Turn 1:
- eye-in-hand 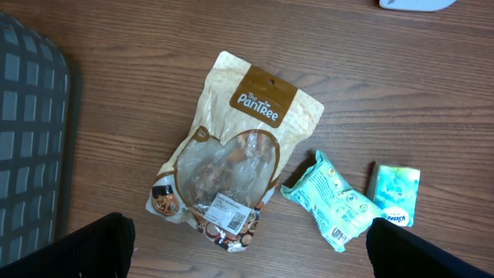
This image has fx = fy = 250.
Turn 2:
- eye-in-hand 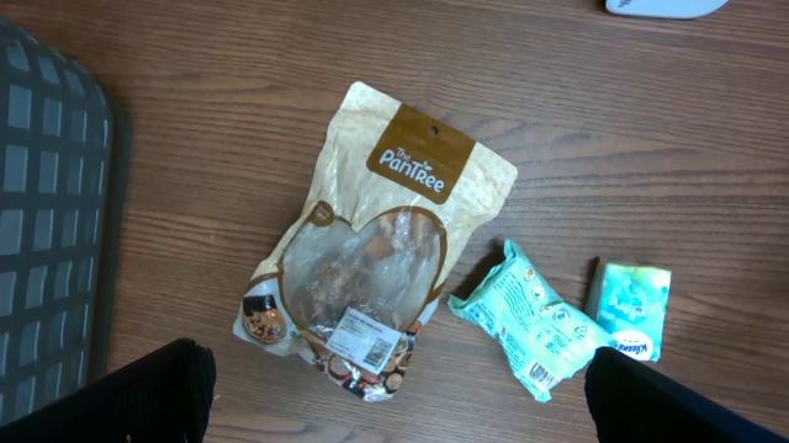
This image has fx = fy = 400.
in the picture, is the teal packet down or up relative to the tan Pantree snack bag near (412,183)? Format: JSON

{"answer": "down"}

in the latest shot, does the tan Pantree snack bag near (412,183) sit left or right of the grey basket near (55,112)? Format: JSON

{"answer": "right"}

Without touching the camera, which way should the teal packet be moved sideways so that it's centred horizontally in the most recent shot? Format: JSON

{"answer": "left"}

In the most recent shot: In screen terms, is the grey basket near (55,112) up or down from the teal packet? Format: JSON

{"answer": "up"}

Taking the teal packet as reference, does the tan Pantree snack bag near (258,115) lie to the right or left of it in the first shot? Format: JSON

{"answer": "left"}

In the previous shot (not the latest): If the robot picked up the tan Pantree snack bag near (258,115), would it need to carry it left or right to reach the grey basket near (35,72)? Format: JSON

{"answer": "left"}

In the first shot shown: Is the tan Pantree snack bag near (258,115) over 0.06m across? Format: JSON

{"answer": true}

